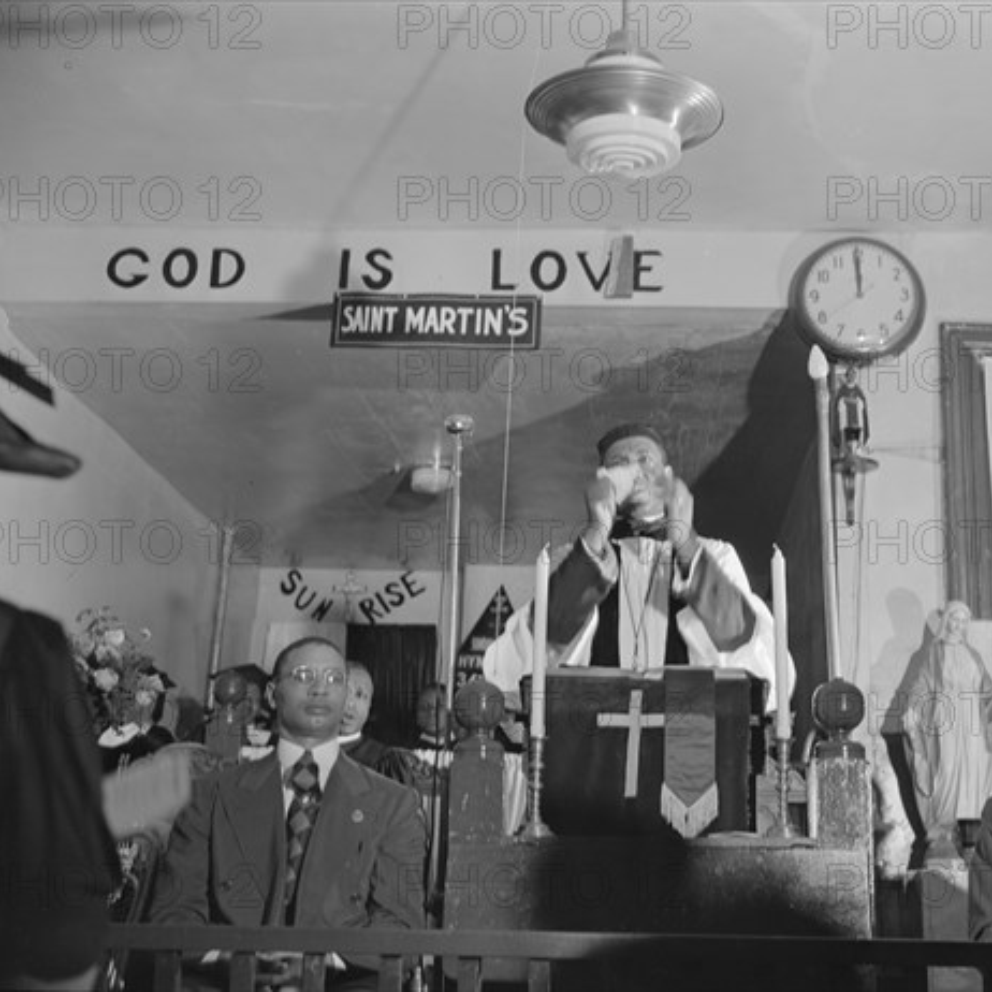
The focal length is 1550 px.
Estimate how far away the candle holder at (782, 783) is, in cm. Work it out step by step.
Opposite edges: (787, 738), (778, 839)
Real span ≈ 24.6 cm
Apparent span = √((787 - 778)² + (839 - 738)²) = 101 px
Depth = focal length × real span / apparent span = 1550 × 24.6 / 101 = 377.5 cm
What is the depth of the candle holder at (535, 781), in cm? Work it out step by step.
Opposite edges: (530, 735), (537, 839)
Real span ≈ 24.4 cm
Apparent span = √((537 - 530)² + (839 - 735)²) = 104 px
Depth = focal length × real span / apparent span = 1550 × 24.4 / 104 = 363.7 cm
